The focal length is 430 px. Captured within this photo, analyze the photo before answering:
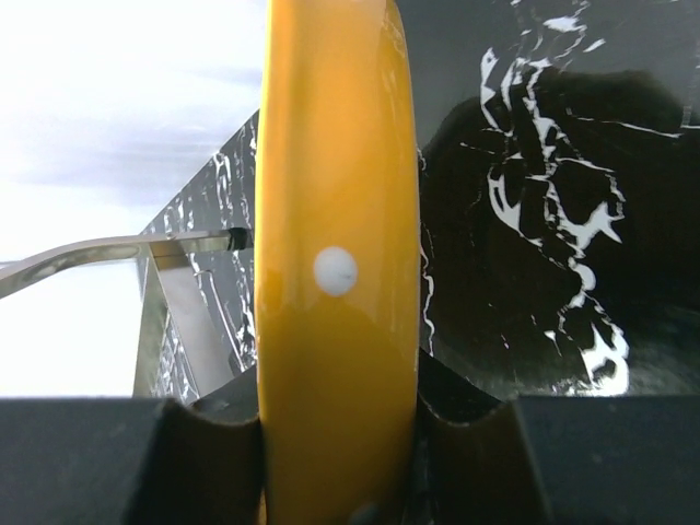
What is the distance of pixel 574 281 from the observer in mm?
164

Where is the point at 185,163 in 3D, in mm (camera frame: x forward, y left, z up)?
(461, 183, 112)

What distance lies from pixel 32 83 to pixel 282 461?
1.024ft

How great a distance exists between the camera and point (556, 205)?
16.7 centimetres

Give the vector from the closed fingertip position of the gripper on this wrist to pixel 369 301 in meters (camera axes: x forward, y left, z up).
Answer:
(-0.079, -0.004, 0.014)

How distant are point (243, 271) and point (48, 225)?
1.283 ft

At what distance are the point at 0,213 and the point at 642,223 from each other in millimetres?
649

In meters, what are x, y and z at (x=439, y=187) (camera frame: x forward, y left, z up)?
(0.213, -0.042, 0.040)

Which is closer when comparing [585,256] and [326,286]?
[326,286]

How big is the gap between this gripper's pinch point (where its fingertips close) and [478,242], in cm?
8.3

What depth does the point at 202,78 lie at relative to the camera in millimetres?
297

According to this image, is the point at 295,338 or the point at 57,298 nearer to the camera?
the point at 295,338

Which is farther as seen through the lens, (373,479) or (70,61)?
(70,61)

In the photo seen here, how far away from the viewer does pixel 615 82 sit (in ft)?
0.48

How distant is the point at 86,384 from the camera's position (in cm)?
84.2

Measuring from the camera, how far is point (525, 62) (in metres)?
0.17

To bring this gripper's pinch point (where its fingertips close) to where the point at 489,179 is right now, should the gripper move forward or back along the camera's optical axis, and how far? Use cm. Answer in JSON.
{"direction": "forward", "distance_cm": 4.1}

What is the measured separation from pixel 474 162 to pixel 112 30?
0.21 metres

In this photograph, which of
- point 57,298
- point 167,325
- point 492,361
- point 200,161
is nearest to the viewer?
point 492,361

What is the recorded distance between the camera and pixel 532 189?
17.4cm

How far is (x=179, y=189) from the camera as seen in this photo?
1.830 ft

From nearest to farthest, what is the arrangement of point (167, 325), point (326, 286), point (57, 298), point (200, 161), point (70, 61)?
point (326, 286)
point (70, 61)
point (200, 161)
point (167, 325)
point (57, 298)

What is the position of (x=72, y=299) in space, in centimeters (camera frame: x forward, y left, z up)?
(84.5, 56.1, -6.4)

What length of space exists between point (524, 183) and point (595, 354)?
0.239ft

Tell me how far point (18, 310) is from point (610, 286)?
3.166ft

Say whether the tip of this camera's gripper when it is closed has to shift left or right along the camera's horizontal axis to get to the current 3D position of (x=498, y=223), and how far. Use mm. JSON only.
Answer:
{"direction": "right", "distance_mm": 65}

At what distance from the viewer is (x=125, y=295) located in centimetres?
90.3
